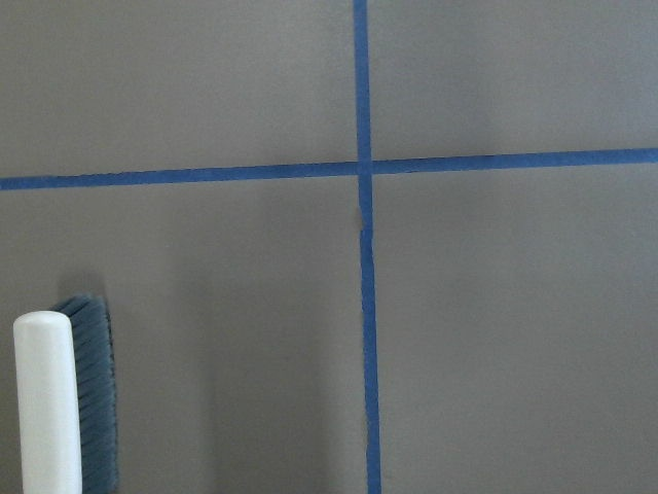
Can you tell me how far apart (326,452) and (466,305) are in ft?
0.49

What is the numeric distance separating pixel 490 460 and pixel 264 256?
21.9 cm

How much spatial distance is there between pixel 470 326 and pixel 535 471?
0.11 m

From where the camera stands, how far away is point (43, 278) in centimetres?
37.2

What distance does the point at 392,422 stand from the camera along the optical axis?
346mm

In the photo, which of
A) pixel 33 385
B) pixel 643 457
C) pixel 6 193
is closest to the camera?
pixel 33 385

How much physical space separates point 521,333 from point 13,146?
41.4 centimetres

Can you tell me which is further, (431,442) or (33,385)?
(431,442)

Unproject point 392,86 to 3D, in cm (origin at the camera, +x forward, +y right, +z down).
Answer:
(35.0, 4.6, -11.7)

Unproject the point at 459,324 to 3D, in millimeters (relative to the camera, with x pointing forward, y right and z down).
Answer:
(343, 93, 57)

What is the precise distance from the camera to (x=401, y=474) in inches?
13.56

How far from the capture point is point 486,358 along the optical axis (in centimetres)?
34.1

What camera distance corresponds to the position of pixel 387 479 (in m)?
0.34

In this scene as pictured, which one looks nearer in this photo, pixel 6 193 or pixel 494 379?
pixel 494 379

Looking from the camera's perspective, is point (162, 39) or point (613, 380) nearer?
point (613, 380)

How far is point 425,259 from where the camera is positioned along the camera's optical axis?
0.35 meters

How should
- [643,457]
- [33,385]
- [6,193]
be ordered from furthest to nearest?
[6,193]
[643,457]
[33,385]

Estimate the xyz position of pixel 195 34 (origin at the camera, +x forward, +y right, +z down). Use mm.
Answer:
(364, -103, -161)

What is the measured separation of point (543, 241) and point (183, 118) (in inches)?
11.07

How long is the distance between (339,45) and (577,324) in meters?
0.27

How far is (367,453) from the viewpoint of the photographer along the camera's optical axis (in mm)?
347

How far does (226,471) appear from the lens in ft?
1.17

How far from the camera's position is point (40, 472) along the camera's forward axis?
0.31 metres
